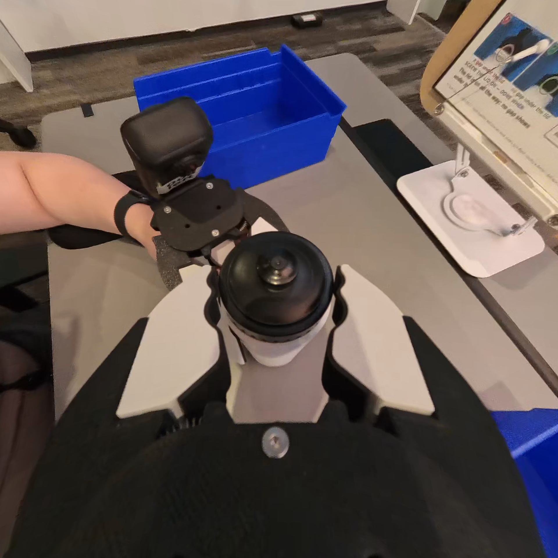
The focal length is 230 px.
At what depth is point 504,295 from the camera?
0.356 meters

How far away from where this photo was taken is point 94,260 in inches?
14.14

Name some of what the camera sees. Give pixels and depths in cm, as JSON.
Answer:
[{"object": "lid", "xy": [271, 289], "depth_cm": 12.2}, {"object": "white stand", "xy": [471, 223], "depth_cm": 39.6}, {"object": "open blue bin", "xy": [241, 121], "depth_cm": 50.0}, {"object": "grey table", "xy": [377, 241], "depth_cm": 38.9}]

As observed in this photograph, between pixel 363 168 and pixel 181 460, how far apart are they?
51.3cm

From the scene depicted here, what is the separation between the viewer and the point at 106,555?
0.121ft

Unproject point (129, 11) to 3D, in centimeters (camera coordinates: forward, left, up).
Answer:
(182.1, 116.6, 208.4)

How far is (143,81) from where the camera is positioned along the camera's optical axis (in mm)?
387

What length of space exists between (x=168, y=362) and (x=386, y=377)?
0.214 ft

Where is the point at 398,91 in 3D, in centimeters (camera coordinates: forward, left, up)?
(186.1, -94.6, 149.3)

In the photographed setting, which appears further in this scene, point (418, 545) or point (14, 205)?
point (14, 205)

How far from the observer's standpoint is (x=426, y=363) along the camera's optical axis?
0.072 m

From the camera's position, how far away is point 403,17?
2373mm

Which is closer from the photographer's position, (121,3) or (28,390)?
(28,390)

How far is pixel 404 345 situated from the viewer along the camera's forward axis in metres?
0.078

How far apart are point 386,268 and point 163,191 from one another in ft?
1.058

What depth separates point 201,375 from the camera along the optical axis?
6.8 centimetres

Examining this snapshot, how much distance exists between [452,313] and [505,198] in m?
0.425
